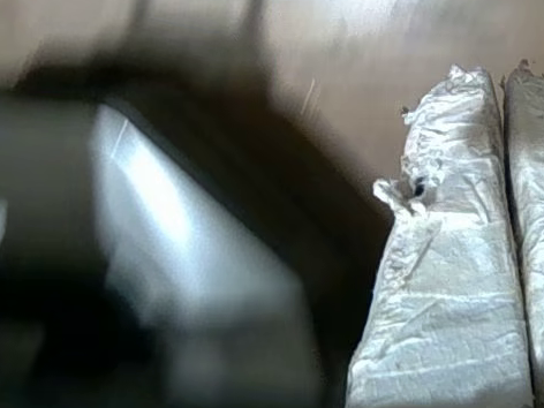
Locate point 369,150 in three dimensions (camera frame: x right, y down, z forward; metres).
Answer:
(0.089, -0.049, 0.680)

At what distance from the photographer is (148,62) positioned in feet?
2.342

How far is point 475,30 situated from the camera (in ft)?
2.024

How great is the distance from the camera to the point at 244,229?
1.489ft

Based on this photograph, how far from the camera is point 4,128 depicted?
0.461 metres

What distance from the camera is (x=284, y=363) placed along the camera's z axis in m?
0.472

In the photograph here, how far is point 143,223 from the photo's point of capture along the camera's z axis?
45.8 centimetres

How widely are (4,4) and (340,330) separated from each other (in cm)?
46.0

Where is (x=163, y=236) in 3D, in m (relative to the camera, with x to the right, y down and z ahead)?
(-0.060, 0.018, 0.458)

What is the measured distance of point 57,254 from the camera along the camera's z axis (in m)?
0.483

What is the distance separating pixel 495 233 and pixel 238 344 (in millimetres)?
399

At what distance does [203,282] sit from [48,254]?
9.4 centimetres

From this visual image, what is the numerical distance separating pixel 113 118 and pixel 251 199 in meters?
0.100

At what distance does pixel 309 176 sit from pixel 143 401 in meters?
0.278

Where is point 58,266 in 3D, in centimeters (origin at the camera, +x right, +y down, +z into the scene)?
(-12.2, 3.6, 48.6)

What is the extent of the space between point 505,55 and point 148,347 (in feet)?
1.201

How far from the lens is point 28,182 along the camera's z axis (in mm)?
469

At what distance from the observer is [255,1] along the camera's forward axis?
2.186 feet
